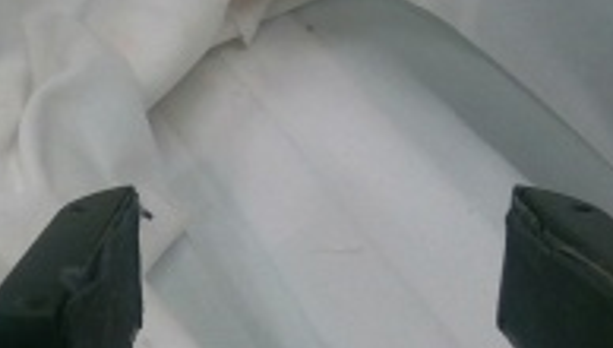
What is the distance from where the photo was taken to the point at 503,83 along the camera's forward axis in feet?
0.855

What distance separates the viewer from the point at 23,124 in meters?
0.190

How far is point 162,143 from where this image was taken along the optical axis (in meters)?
0.261

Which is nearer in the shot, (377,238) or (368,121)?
(377,238)

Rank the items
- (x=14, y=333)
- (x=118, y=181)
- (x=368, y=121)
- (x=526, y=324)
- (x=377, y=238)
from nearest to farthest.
1. (x=14, y=333)
2. (x=526, y=324)
3. (x=118, y=181)
4. (x=377, y=238)
5. (x=368, y=121)

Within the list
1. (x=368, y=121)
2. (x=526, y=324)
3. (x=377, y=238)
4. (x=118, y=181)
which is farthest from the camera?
(x=368, y=121)

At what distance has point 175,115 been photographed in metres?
0.269

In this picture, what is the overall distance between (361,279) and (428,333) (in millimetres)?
27

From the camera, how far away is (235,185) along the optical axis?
0.813ft

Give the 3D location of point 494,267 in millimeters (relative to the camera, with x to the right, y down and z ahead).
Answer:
(60, 30, 222)

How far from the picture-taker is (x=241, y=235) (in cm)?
23.6

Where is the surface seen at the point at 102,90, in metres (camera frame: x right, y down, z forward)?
(-0.064, -0.026, 0.211)

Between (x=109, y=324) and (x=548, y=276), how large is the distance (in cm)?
5.7

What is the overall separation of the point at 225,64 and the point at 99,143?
88 mm

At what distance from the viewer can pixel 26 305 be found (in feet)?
0.220

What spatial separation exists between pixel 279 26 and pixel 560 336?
8.64 inches

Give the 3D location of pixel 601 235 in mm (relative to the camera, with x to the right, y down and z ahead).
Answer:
(37, 8, 89)

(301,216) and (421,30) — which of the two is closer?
(301,216)

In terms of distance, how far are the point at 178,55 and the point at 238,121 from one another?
0.127ft

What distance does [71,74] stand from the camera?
0.208 m

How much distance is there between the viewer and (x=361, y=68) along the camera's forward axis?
274mm

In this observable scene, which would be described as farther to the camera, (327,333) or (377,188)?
(377,188)
